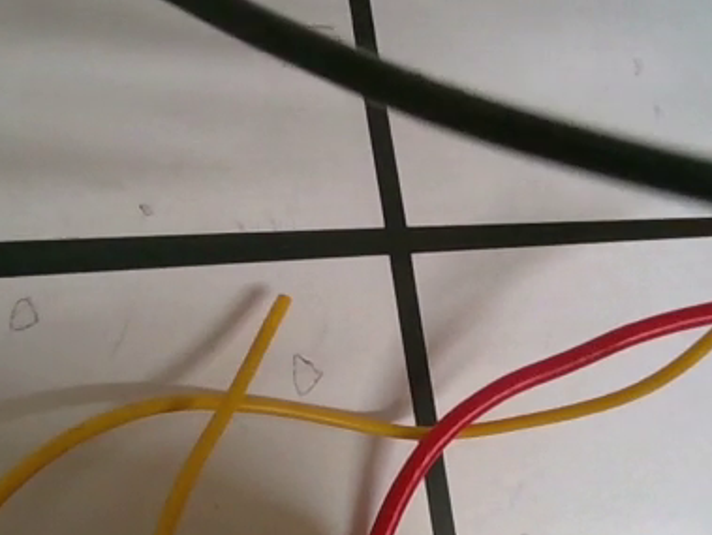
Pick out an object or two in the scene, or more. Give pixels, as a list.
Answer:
- black cable (504, 115)
- red cable (598, 348)

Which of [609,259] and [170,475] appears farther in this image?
[609,259]

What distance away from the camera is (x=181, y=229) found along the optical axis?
0.303ft

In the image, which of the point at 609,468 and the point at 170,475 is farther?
the point at 609,468

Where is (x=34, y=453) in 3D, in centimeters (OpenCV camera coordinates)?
(-3.5, 2.0, 7.8)

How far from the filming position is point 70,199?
0.282ft

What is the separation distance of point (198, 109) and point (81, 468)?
0.047m

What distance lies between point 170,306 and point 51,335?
0.55 inches

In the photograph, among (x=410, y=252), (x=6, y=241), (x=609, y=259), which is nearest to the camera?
(x=6, y=241)

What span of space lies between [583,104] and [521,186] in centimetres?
2.5

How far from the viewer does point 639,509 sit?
0.413 feet

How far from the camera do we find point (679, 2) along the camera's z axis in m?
0.161

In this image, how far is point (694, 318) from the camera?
129 mm

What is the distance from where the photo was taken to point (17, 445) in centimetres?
7.8

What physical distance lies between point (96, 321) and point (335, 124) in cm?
4.4

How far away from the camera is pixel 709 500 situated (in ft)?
0.448

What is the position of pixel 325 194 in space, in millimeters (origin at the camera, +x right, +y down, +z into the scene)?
(-4, -10, 105)

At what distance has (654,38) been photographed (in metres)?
0.154
